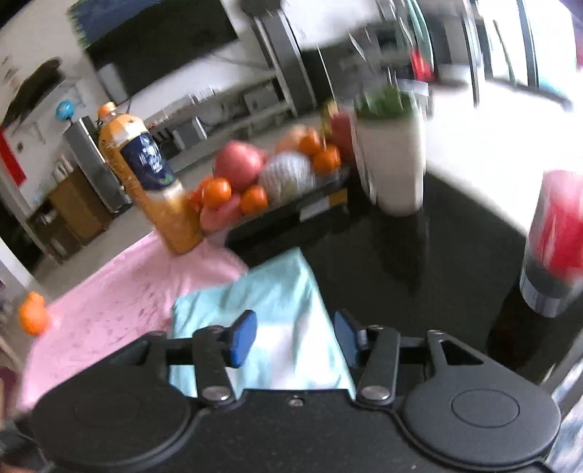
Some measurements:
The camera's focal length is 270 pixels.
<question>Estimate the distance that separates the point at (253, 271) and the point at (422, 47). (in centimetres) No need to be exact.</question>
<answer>168 centimetres.</answer>
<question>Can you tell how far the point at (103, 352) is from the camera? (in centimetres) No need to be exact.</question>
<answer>34 centimetres.</answer>
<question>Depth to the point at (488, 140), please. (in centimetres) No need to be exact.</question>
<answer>102 centimetres.</answer>
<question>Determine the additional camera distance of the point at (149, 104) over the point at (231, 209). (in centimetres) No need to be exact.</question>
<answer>139 centimetres.</answer>
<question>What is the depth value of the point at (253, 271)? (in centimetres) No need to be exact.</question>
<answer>34 centimetres.</answer>
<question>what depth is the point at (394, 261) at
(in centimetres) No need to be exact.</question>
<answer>29 centimetres.</answer>
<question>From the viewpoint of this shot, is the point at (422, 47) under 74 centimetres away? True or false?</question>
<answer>False.</answer>
